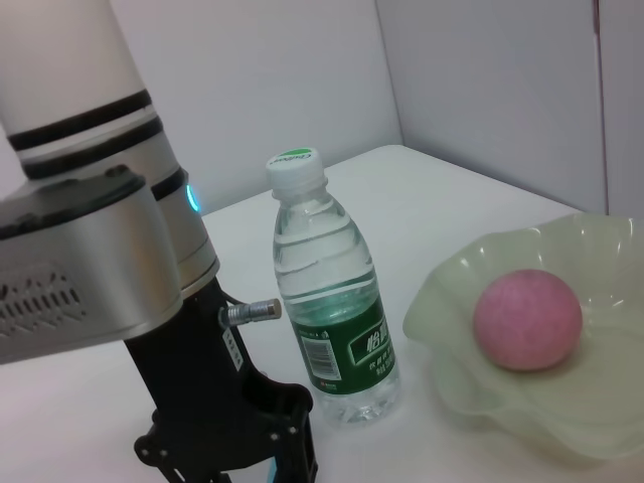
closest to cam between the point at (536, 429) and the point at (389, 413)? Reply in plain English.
Of the point at (536, 429) and the point at (389, 413), the one in front from the camera's view is the point at (536, 429).
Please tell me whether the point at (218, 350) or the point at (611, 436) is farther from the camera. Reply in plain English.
Of the point at (218, 350) and the point at (611, 436), the one farther from the camera is the point at (611, 436).
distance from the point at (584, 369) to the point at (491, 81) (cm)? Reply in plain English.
The distance from the point at (584, 369) to the point at (491, 81) is 35.0 cm.
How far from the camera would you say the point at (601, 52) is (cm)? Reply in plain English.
In this image, the depth of the point at (601, 52) is roughly 48.5 cm.
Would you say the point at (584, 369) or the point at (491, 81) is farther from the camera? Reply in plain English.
Looking at the point at (584, 369) and the point at (491, 81), the one further back is the point at (491, 81).
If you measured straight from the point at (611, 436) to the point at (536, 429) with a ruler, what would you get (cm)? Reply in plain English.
The distance of the point at (611, 436) from the point at (536, 429) is about 6.0 cm.
